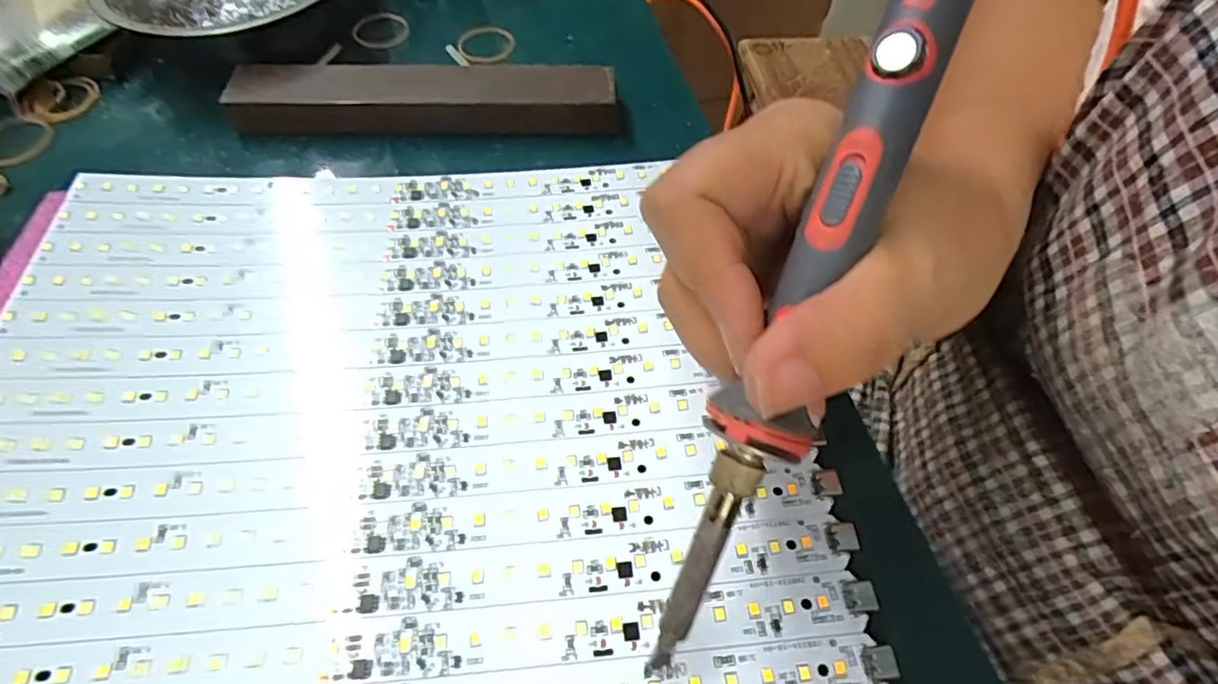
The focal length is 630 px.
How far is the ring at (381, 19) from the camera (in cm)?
36.5
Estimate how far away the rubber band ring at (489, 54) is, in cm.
35.6
